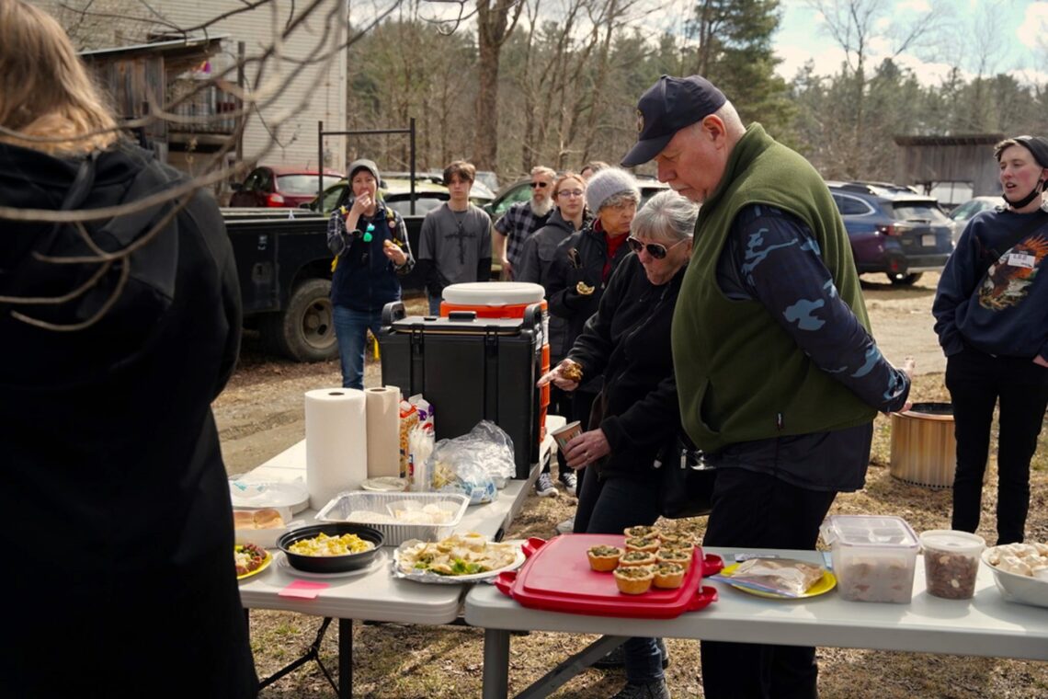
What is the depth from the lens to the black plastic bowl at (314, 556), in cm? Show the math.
Opposite edges: (279, 549), (383, 542)
Real span across the view ≈ 26.9 cm
Apparent span = √((383 − 279)² + (549 − 542)²) = 104 px
Focal length ≈ 990 px
Depth = focal length × real span / apparent span = 990 × 26.9 / 104 = 256.1 cm
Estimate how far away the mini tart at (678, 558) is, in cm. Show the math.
Opposite edges: (656, 557), (692, 557)
Real span across the view ≈ 8.9 cm
Apparent span = 692 − 656 = 36 px
Depth = focal length × real span / apparent span = 990 × 8.9 / 36 = 244.8 cm
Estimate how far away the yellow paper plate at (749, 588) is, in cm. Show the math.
Opposite edges: (714, 577), (835, 586)
Real span across the view ≈ 29.2 cm
Apparent span = √((835 − 714)² + (586 − 577)²) = 121 px
Depth = focal length × real span / apparent span = 990 × 29.2 / 121 = 238.9 cm
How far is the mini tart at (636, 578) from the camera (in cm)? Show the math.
Opposite edges: (613, 576), (654, 576)
Real span across the view ≈ 9.2 cm
Apparent span = 654 − 613 = 41 px
Depth = focal length × real span / apparent span = 990 × 9.2 / 41 = 222.1 cm
